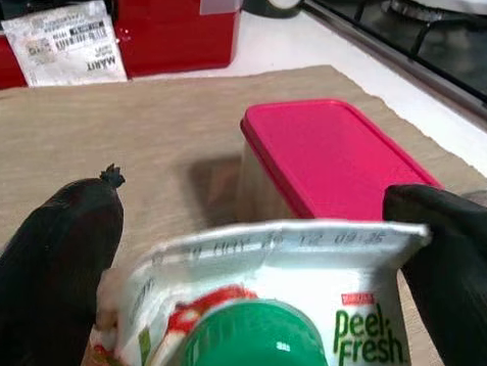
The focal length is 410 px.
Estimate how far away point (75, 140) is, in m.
0.250
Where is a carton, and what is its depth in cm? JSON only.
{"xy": [269, 317], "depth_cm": 6.8}
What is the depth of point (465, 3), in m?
0.435
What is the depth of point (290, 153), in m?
0.174
